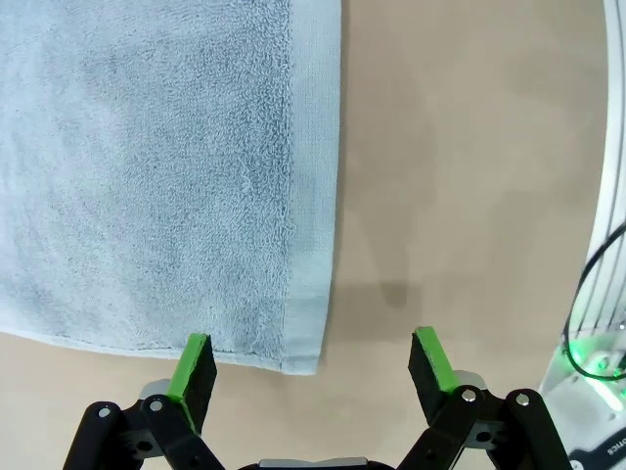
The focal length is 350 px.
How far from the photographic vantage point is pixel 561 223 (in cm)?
14.2

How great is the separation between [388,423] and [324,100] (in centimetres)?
17.5

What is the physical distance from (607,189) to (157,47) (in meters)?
0.402

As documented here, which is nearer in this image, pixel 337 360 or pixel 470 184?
pixel 470 184

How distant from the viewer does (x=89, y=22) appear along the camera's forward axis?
11.2 cm

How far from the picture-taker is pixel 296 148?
0.134 meters

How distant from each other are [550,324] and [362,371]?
0.109 metres

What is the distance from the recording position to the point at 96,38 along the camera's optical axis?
0.115 m

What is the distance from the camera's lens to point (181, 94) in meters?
0.126

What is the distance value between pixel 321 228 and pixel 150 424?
0.097 meters

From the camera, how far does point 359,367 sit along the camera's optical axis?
0.170m

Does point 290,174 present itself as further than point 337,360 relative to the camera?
No

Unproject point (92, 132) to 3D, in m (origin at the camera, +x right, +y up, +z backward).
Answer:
(-0.096, 0.048, -0.130)

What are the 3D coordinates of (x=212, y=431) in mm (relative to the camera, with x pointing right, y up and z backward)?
(-61, -117, -192)

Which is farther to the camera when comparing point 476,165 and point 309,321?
point 309,321

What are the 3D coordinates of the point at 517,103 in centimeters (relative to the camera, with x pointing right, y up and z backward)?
(8.7, 5.8, -12.4)

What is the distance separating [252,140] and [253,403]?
13.8cm

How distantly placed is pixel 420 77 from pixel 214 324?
14.1 centimetres

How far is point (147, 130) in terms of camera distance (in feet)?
0.429

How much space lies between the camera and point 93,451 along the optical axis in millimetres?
68

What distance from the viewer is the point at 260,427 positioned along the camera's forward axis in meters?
0.188
